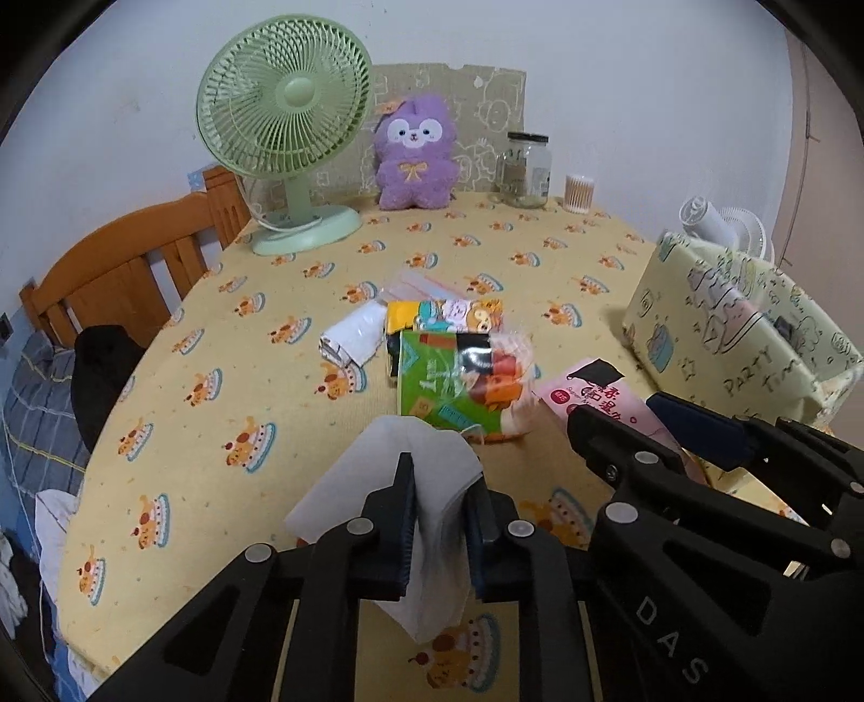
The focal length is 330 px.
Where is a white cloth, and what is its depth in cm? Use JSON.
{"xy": [355, 337], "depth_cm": 22.7}
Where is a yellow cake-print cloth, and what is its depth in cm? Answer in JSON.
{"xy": [232, 415], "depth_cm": 19.8}
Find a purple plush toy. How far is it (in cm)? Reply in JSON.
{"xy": [418, 171], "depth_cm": 46.2}
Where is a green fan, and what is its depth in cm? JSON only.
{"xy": [268, 120], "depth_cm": 23.7}
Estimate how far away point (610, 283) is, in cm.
32.1
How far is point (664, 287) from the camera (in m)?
0.18
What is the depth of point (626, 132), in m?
0.51
